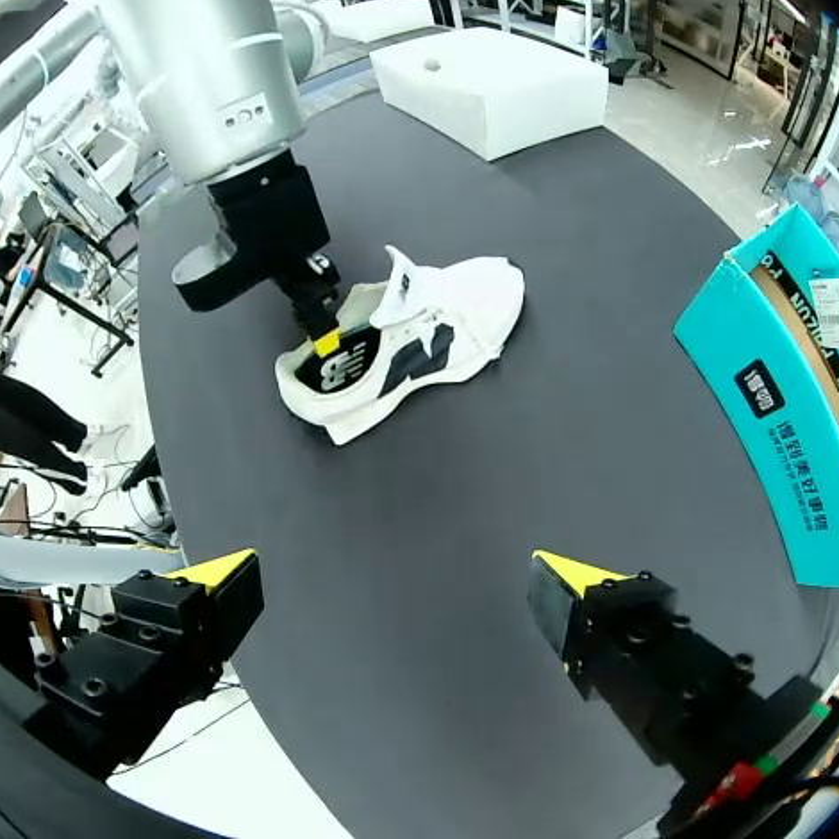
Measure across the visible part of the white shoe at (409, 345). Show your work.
Physical size ≈ 13.9 cm
Opposite edges: (352, 289), (448, 383)
Size in pixels = √((448 − 352)² + (383 − 289)²) = 134 px
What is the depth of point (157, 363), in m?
0.532
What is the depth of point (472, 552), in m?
0.356
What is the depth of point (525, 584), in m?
0.334
